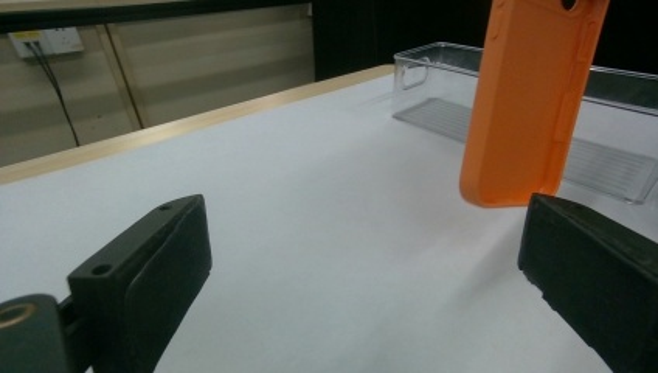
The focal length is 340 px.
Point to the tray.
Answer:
[613, 117]

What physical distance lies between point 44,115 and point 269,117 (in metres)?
1.141

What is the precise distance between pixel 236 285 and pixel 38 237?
0.161 metres

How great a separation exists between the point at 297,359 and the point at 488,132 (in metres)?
0.159

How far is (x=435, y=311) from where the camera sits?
0.190 meters

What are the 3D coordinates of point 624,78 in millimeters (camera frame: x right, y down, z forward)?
(271, -99, 307)

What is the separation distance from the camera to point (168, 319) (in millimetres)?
72

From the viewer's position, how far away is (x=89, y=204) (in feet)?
0.901

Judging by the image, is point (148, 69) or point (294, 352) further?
point (148, 69)

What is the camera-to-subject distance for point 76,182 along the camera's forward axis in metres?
0.300

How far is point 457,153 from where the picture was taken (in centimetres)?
33.7

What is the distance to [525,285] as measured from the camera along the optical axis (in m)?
0.204

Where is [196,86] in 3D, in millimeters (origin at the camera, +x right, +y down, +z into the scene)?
(-575, -435, 1450)

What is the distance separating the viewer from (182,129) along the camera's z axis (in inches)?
17.45

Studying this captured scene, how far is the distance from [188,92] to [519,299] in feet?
4.958

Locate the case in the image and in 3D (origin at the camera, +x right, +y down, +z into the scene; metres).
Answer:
(526,100), at (0.116, -0.051, 0.198)

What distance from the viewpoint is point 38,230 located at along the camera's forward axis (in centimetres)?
24.8

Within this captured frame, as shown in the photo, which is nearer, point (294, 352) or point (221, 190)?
point (294, 352)

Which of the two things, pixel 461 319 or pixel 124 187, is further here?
pixel 124 187
